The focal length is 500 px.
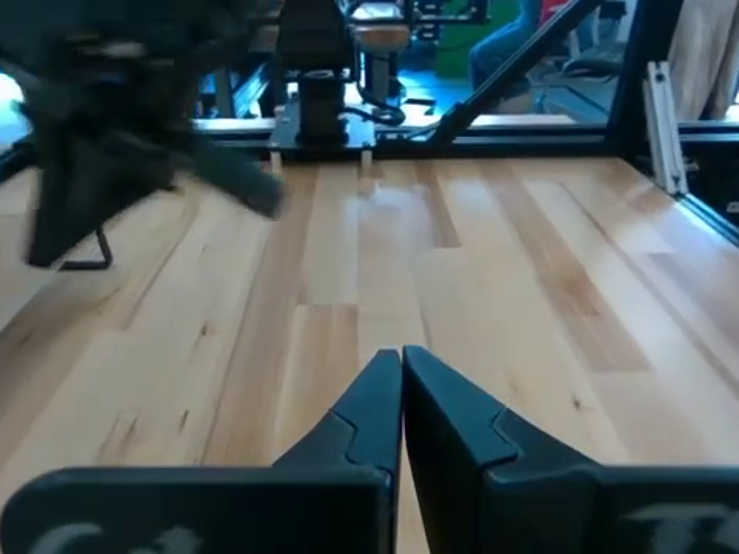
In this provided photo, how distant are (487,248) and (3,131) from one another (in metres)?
3.70

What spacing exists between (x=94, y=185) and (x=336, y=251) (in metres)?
0.21

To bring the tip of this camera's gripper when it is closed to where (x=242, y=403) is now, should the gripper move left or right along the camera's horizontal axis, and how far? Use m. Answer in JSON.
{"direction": "left", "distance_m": 0.077}

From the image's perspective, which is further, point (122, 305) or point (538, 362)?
point (122, 305)

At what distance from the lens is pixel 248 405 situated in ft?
0.90

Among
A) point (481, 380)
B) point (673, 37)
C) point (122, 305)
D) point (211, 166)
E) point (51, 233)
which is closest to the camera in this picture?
point (211, 166)

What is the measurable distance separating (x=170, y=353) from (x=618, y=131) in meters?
0.55

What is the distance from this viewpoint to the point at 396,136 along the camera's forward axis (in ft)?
1.97

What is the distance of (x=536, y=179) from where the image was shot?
550mm

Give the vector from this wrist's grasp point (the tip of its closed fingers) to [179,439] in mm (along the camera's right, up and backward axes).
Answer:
(-105, -64, -144)

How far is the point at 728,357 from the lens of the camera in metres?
0.31

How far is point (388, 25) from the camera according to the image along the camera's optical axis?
5.353 feet

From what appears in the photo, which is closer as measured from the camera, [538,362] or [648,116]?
[538,362]

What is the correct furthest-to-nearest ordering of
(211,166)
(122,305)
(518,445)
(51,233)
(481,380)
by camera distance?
1. (122,305)
2. (481,380)
3. (51,233)
4. (211,166)
5. (518,445)

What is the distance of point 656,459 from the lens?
24.7cm

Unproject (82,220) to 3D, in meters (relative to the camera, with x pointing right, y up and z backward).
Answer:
(-0.145, 0.028, -0.245)

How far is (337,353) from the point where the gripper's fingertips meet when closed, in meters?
0.20

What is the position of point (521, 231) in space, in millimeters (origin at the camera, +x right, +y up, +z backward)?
(134, 40, -448)

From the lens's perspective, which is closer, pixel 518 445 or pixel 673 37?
pixel 518 445

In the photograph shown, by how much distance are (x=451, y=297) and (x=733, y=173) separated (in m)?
0.47

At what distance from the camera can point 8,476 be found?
233mm

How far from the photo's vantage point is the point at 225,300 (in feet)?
1.17

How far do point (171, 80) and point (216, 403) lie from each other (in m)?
0.17

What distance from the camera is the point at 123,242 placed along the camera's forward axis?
1.404ft

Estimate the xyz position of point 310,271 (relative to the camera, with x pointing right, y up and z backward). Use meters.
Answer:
(-0.047, 0.004, -0.389)

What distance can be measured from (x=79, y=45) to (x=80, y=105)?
0.142 feet

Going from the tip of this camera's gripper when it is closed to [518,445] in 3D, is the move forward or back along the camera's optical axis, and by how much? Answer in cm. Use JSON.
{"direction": "back", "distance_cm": 4.6}
